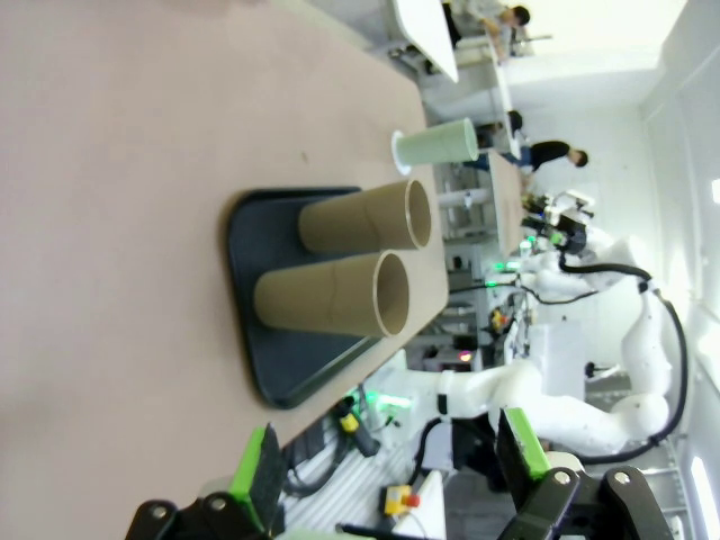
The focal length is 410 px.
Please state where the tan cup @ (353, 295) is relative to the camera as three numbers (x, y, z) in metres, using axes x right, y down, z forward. [-0.007, 0.017, 0.372]
